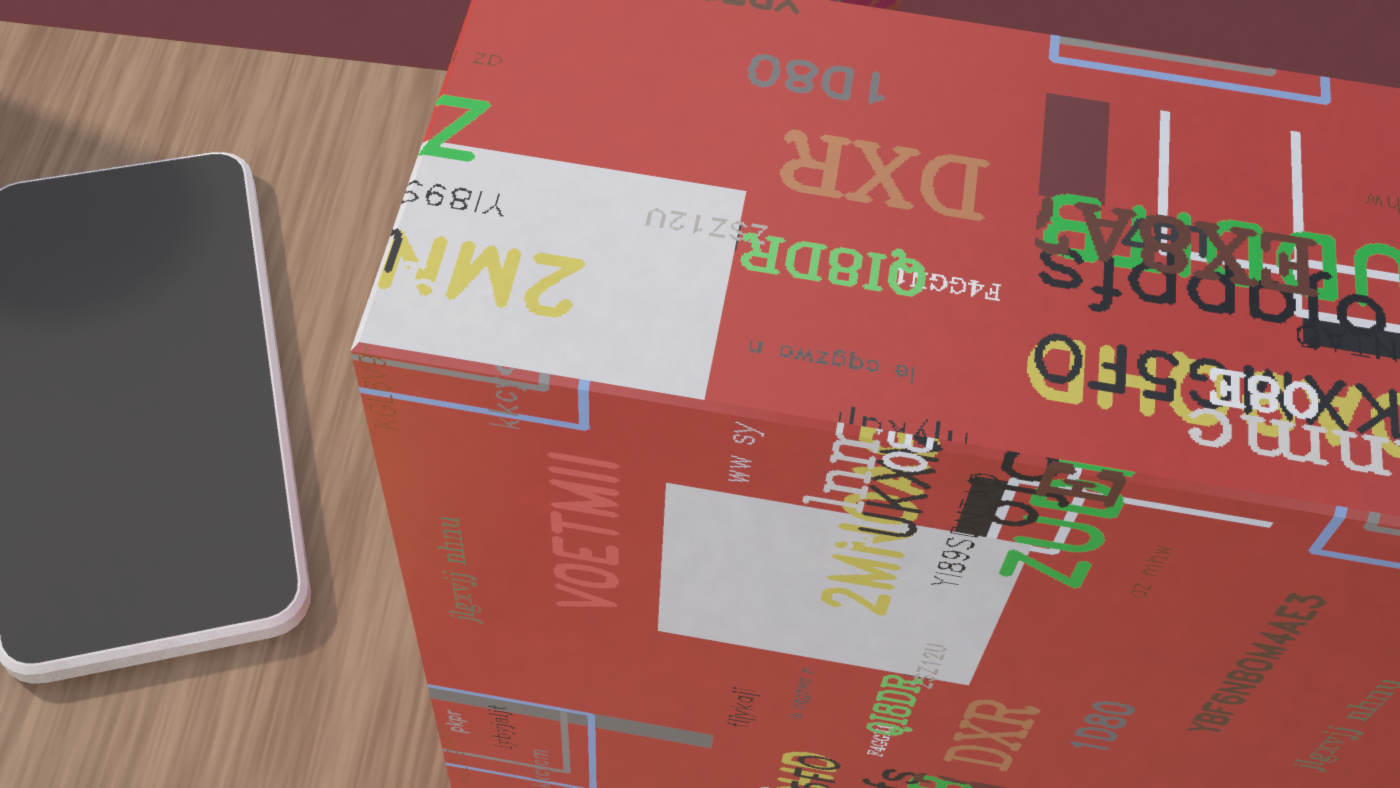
**Give me the depth of point (1046, 467).**
0.176m.

**quick q: the phone at (141, 422) farther from cam than point (914, 544)? Return a boolean.**
True

**how far behind point (706, 466), depth-wise, is point (139, 436)?**
0.221m.

